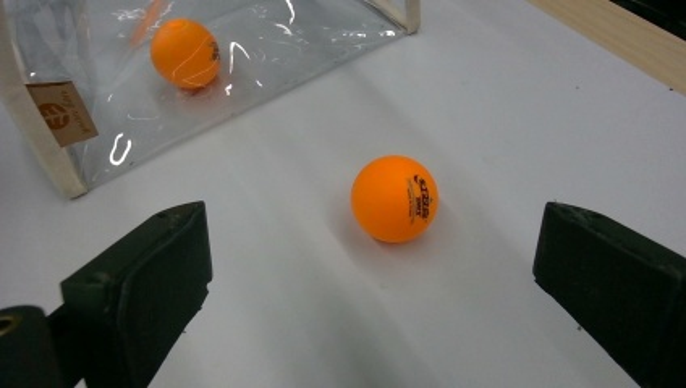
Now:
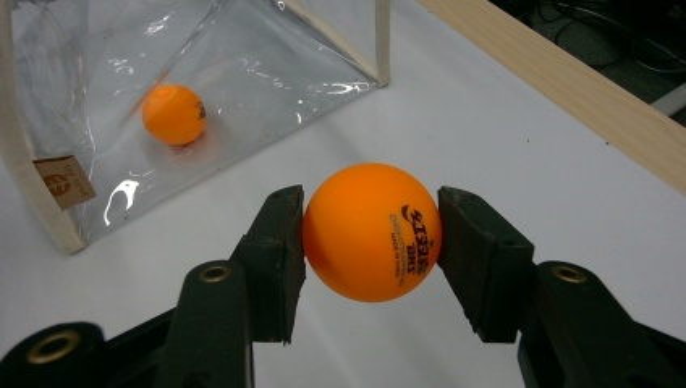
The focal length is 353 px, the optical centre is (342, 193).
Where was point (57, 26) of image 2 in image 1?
out of view
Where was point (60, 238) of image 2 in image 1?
[59, 179]
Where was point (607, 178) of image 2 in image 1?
[671, 129]
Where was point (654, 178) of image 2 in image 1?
out of view
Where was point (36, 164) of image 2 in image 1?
[29, 88]
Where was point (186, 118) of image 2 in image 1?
[198, 58]
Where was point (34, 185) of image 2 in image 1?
[28, 113]
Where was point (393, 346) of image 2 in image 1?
[429, 303]
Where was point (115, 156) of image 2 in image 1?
[121, 100]
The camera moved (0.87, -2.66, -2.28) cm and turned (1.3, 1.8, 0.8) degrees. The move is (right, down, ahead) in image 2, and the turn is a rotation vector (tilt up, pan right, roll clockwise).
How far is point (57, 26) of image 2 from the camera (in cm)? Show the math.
Match in image 1: out of view, so can't triangulate
Depth by eye ≈ 31.4 cm
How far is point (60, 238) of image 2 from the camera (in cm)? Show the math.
Match in image 1: (59, 179)
Lens distortion: small
Without the rotation = (59, 179) rotated by (-1.3, -1.8, -0.8) degrees = (40, 191)
Disparity in y = 191 - 238 = -47 px
Pixels from centre = 191 - 193 = -2 px
Depth = (focal length × move down - pixels from centre × move ahead) / disparity = (353 × (-2.66) - (-2) × (-2.28)) / (-47) = (-938.98 - 4.56) / (-47) = -943.54 / (-47) = 20.1 cm
